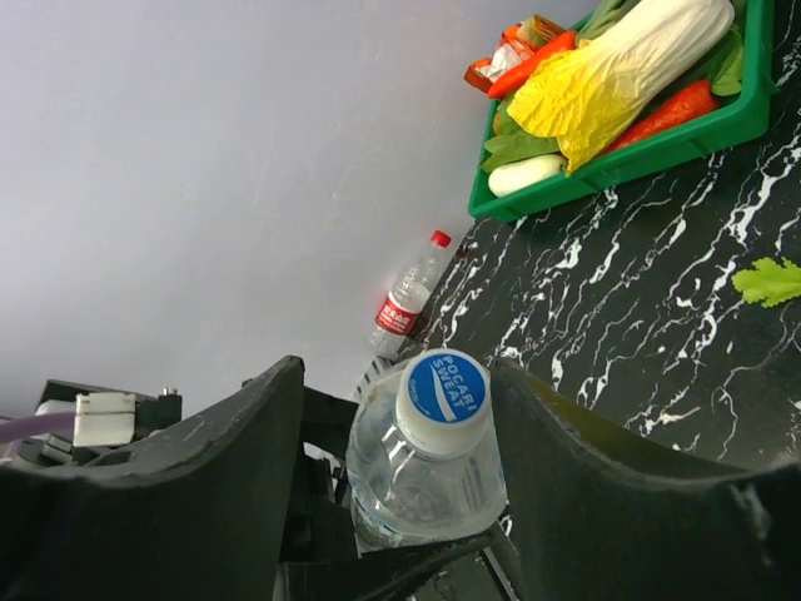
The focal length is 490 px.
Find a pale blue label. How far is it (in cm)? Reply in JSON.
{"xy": [446, 382], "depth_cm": 15.6}
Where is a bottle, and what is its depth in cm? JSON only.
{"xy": [423, 457], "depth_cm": 16.2}
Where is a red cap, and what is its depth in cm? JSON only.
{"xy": [441, 238], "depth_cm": 80.9}
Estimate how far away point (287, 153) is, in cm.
71.5
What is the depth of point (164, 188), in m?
0.688
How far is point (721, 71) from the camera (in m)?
0.462
